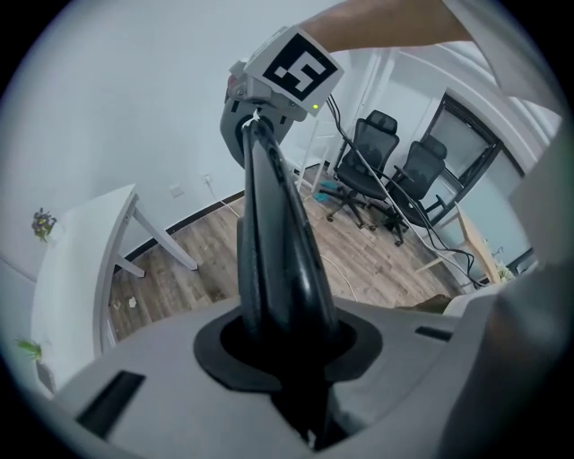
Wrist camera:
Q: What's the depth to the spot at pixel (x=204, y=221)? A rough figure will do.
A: about 115 centimeters
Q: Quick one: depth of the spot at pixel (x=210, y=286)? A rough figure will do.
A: about 85 centimeters
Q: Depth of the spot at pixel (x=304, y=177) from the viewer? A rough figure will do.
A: about 183 centimeters
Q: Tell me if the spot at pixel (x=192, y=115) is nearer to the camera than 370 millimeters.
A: no
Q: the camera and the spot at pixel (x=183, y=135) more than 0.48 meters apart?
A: yes
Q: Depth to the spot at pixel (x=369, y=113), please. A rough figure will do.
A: about 116 centimeters
